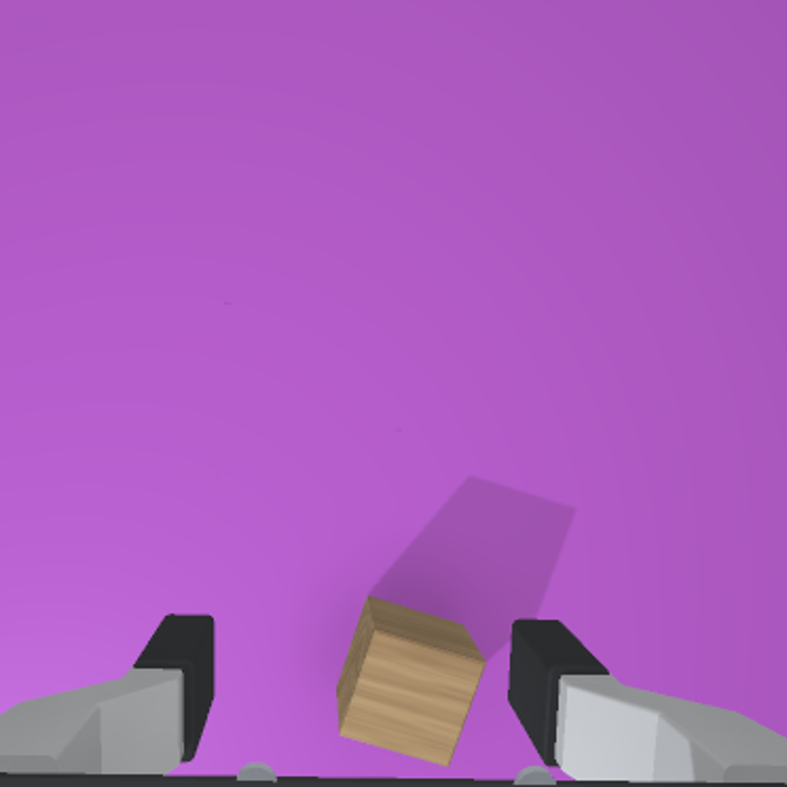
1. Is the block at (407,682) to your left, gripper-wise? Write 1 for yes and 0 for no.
0
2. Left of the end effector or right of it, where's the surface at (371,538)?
right
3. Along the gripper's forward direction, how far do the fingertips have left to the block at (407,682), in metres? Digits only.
0.109
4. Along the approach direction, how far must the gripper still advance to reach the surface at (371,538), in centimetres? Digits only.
15.4
